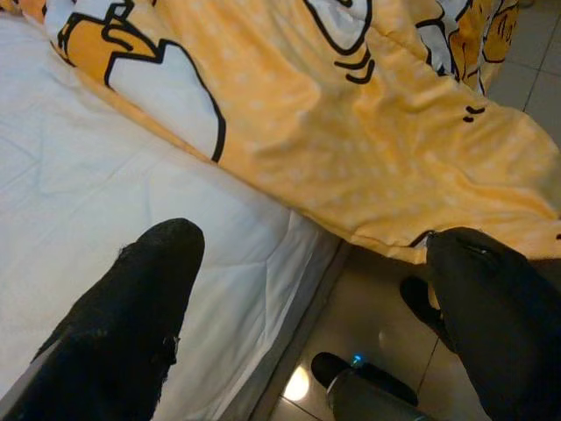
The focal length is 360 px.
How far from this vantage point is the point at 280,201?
0.320m

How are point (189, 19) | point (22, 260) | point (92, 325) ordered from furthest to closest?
point (189, 19) > point (22, 260) > point (92, 325)

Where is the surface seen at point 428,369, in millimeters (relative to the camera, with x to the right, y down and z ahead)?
(316, 346, 789)

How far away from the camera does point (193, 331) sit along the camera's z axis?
0.921 feet

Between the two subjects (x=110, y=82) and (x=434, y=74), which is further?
(x=434, y=74)

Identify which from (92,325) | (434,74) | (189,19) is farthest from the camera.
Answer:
(434,74)

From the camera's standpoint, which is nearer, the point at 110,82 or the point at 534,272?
the point at 534,272

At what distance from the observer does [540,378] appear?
6.0 cm

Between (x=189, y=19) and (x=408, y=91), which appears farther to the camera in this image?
(x=408, y=91)

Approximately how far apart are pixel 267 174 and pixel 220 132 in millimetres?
53

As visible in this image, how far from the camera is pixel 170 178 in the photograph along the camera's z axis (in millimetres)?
310

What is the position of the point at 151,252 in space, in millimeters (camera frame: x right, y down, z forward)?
(-29, 9, 79)

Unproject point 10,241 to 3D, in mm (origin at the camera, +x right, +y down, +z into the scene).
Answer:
(-225, 24, 294)

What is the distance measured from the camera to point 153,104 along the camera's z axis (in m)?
0.302

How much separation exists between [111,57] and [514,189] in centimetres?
39.8

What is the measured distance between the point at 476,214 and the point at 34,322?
40.0 cm

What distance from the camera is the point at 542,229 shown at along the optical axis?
1.037 feet

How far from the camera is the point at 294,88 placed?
310mm

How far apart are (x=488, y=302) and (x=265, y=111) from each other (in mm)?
259

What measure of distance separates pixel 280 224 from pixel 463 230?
245 millimetres

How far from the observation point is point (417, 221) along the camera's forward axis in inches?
13.85

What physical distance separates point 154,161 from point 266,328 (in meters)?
0.181

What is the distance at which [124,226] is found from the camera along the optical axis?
0.293 m
